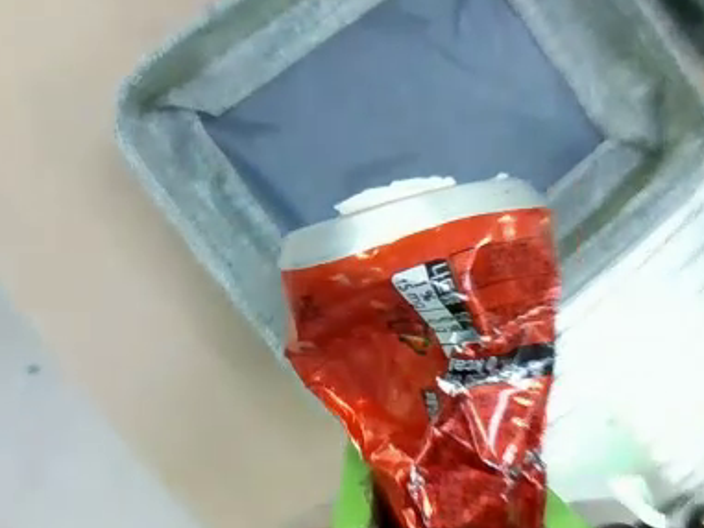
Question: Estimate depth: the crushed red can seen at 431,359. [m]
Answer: It's 0.11 meters away.

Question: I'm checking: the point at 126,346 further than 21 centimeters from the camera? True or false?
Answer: True

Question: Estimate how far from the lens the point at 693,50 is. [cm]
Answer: Roughly 42 centimeters from the viewpoint.

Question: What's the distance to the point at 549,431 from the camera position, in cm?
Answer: 56 centimeters or so.

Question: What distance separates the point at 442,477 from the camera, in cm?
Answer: Maybe 11 centimeters.

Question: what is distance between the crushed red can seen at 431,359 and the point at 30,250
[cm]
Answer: It's about 35 centimeters.

